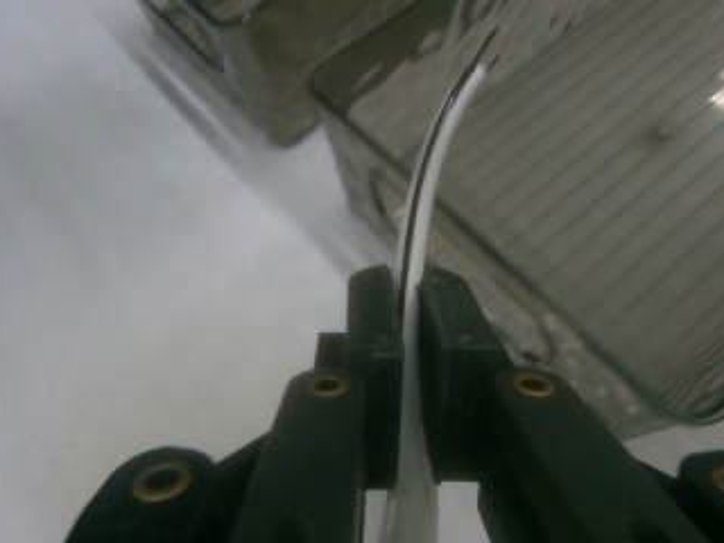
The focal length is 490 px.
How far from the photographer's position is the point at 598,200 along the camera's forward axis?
0.216 meters

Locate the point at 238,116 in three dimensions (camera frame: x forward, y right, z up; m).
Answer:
(0.269, -0.068, 0.085)

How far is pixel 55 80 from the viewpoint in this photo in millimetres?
302

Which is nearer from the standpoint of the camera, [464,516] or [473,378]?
[473,378]

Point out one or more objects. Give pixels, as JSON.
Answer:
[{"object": "handle", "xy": [412, 374]}]

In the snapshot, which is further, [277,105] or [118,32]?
[118,32]

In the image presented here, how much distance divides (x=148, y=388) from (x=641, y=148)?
24.5 cm

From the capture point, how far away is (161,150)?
26.6cm

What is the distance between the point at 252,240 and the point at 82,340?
0.293 feet

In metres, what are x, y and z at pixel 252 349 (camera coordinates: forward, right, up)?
(0.211, -0.047, -0.034)

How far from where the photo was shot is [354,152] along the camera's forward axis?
16.9 centimetres

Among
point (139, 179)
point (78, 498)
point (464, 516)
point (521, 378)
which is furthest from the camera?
point (139, 179)

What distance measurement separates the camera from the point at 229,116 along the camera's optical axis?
0.885 ft

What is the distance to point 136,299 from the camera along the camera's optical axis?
0.751 ft

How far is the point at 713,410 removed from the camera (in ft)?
0.353

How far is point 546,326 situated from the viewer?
0.132 metres

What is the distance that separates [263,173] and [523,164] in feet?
0.418

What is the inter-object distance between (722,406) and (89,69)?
35.2cm
